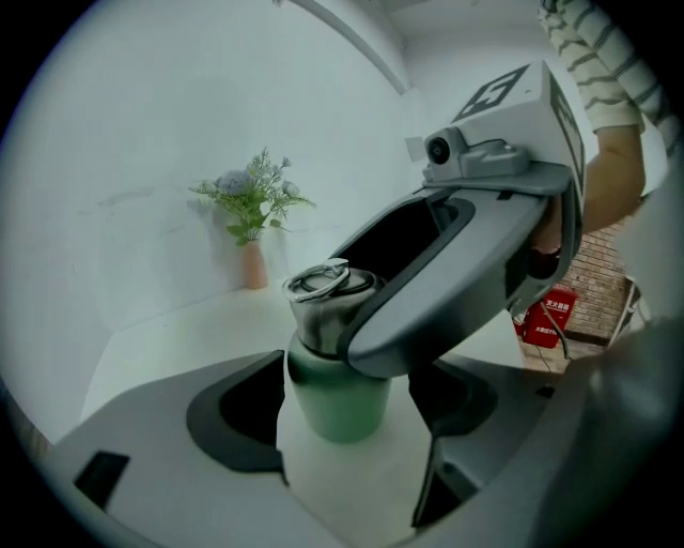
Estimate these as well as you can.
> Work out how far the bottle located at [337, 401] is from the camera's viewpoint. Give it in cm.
7.0 centimeters.
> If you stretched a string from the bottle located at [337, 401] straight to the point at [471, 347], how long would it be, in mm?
232 millimeters.
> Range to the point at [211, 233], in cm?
33.6 centimeters.
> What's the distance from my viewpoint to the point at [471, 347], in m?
0.191 meters.
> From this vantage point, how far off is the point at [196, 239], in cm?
30.9 centimeters.
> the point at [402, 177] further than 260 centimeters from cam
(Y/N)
N.
